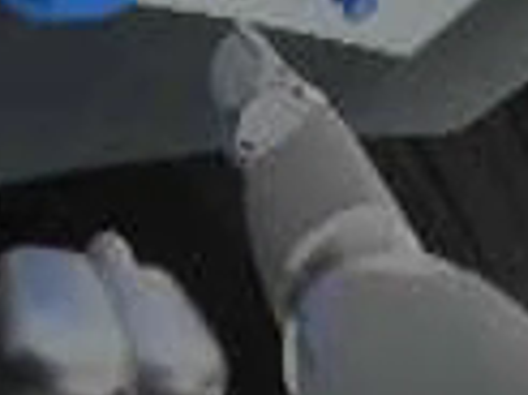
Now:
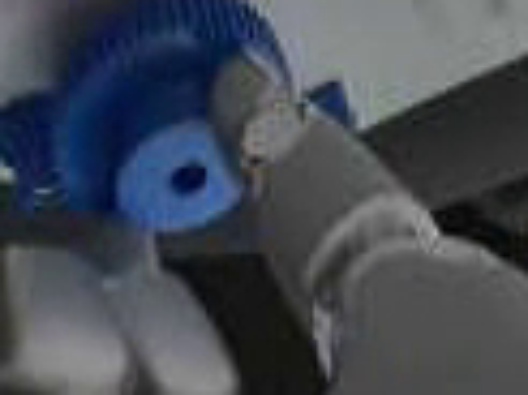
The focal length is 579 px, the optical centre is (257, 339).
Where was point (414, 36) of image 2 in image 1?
out of view
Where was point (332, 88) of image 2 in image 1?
out of view
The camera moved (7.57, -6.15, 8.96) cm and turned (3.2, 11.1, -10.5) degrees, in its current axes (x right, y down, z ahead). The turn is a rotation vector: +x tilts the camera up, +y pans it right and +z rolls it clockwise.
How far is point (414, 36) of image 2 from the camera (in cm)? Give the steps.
Match in image 1: out of view, so can't triangulate
Depth ≈ 17.8 cm
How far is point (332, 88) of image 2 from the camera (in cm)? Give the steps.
Match in image 1: out of view, so can't triangulate
Depth ≈ 19.5 cm
